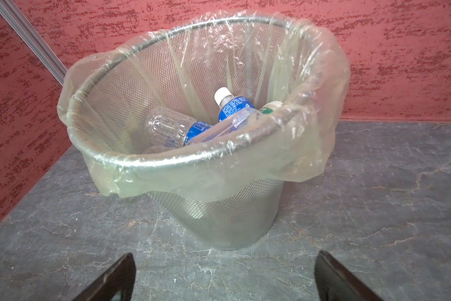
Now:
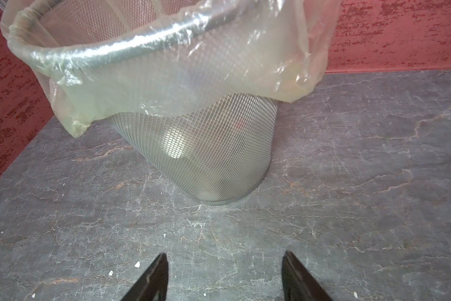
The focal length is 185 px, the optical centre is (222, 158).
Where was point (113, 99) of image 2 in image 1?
[155, 189]
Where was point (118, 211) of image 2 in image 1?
[129, 251]
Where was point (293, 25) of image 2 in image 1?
[310, 138]
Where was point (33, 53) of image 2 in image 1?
[97, 156]
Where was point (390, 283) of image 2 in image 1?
out of view
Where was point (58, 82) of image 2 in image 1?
[114, 179]
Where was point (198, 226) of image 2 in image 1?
[208, 272]
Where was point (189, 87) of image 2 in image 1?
[222, 185]
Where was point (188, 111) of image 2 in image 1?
[218, 198]
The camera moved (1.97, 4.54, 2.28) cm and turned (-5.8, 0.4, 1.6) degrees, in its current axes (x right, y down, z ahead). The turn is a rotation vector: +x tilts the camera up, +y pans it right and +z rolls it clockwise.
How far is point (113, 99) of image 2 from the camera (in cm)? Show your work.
In image 1: (155, 189)
Lens distortion: small, but non-square pixels can throw off triangulation
Estimated depth ≈ 12.1 cm
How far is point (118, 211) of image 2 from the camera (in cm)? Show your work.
In image 1: (129, 251)
Lens distortion: small, but non-square pixels can throw off triangulation
Estimated depth ≈ 37.3 cm
